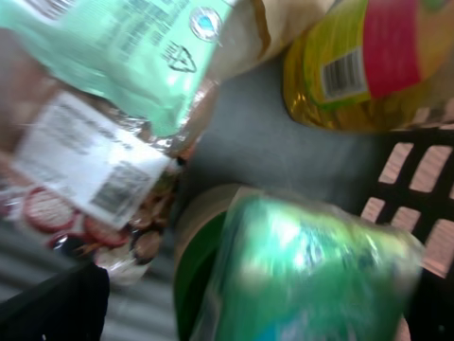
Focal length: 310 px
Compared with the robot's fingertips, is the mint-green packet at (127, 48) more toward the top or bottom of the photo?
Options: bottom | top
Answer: top
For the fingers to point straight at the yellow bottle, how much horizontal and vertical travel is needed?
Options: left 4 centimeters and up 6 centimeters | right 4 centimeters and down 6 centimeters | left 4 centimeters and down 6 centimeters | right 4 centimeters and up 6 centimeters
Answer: right 4 centimeters and up 6 centimeters
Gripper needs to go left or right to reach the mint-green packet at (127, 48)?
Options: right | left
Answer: left
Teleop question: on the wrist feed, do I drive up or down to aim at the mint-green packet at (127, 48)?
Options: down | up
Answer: up
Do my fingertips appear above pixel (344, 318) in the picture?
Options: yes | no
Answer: yes
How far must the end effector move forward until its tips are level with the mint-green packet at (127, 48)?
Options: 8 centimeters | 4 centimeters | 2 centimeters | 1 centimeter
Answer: 4 centimeters
